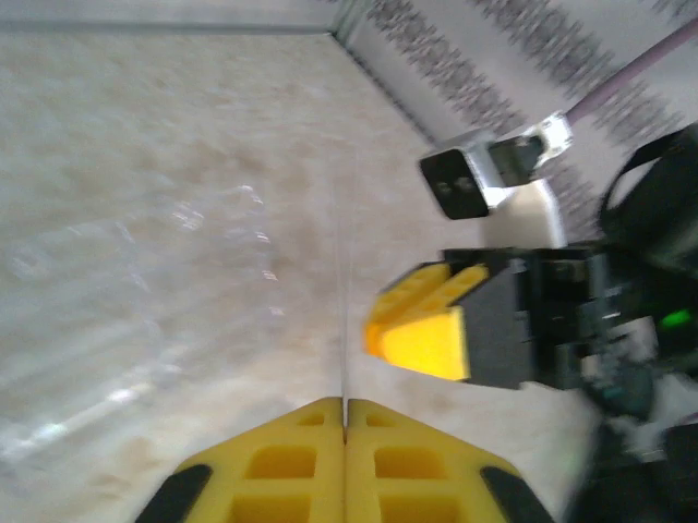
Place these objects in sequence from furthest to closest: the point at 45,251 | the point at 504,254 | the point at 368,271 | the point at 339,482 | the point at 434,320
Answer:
the point at 368,271 > the point at 45,251 > the point at 504,254 > the point at 434,320 > the point at 339,482

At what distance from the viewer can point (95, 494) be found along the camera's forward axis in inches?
10.35

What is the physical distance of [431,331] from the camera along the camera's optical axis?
185 millimetres

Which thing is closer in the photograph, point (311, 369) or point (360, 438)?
point (360, 438)

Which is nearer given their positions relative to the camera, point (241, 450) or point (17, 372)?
point (241, 450)

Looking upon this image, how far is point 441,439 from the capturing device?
2.83 inches

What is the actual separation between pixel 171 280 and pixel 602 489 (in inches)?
18.64

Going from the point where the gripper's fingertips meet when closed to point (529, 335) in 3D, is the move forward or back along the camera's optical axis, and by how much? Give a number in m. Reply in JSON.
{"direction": "forward", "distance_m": 0.111}

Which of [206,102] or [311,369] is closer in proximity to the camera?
[311,369]

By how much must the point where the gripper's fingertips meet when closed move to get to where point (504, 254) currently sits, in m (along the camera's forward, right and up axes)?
(0.116, 0.079, 0.040)

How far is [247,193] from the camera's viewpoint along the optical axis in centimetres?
45.6

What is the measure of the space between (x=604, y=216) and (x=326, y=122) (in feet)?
1.391

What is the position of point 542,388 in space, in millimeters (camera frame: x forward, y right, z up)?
(504, 238, -146)

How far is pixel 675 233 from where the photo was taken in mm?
214

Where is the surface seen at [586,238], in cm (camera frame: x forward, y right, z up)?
(66.0, 37.9, 4.2)

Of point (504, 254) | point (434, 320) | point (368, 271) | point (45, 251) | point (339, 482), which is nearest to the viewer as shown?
point (339, 482)

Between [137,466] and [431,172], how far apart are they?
10.42 inches

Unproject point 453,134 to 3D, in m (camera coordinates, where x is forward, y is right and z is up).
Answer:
(0.748, 0.195, 0.228)

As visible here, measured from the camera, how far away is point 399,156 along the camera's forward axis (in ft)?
2.092

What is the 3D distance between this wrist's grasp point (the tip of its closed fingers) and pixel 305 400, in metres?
0.281

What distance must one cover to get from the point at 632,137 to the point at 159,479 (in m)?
0.672

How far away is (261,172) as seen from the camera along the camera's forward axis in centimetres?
48.3

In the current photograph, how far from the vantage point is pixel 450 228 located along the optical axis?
596mm

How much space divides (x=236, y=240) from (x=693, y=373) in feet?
1.187

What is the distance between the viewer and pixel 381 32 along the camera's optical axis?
2.523 feet

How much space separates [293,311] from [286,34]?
505 mm

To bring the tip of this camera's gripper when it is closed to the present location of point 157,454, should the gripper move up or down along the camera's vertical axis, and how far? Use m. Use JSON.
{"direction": "down", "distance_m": 0.095}
